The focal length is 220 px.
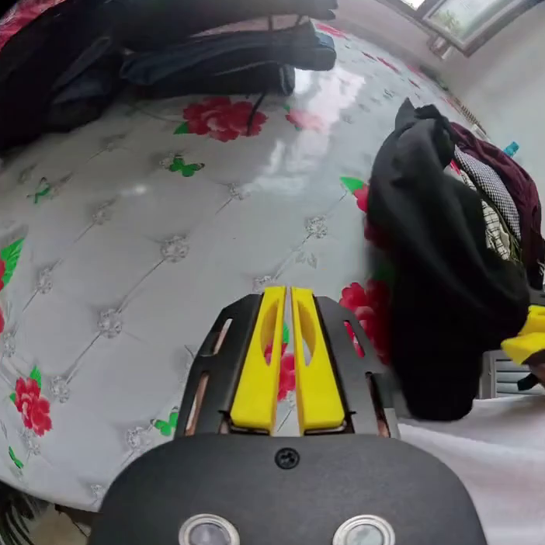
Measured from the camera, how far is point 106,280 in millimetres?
222

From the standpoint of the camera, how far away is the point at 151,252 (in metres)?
0.246

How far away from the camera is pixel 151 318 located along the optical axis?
225mm

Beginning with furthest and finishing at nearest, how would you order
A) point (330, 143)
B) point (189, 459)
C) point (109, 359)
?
point (330, 143), point (109, 359), point (189, 459)

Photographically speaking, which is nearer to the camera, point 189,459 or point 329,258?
point 189,459

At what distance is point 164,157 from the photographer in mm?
286

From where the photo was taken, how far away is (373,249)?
1.092ft

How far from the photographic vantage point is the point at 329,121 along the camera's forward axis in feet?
1.333

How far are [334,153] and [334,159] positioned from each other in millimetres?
18

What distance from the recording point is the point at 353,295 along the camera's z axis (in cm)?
30.1

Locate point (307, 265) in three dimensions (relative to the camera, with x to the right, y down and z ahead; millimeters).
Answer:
(47, -10, 295)

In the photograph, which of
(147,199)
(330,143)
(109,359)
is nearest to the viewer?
(109,359)

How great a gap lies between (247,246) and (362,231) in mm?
192

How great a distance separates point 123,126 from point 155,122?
0.059 metres

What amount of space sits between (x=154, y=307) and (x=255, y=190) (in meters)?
0.206

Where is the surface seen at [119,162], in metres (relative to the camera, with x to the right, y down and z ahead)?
(-0.234, -0.169, 0.266)

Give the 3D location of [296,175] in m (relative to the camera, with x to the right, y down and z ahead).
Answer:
(0.037, -0.158, 0.335)

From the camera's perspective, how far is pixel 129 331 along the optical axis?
21.4 cm

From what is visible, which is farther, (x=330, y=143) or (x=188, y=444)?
(x=330, y=143)

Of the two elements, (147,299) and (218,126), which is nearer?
(147,299)

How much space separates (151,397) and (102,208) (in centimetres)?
24.8

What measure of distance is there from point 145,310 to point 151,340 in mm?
34

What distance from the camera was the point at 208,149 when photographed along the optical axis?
308mm
